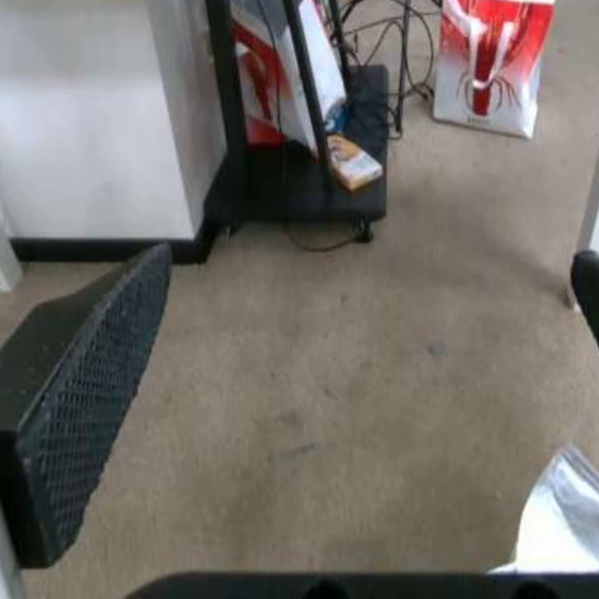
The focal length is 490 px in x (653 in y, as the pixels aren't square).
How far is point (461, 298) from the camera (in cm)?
98.5
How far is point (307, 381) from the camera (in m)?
0.867
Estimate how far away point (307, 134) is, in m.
1.174
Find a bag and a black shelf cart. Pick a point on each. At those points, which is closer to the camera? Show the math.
Bag: pixel (495, 25), depth ≈ 130.3 cm
Black shelf cart: pixel (267, 184), depth ≈ 116.5 cm
Compare the depths: 116.5 < 130.3
Closer: black shelf cart
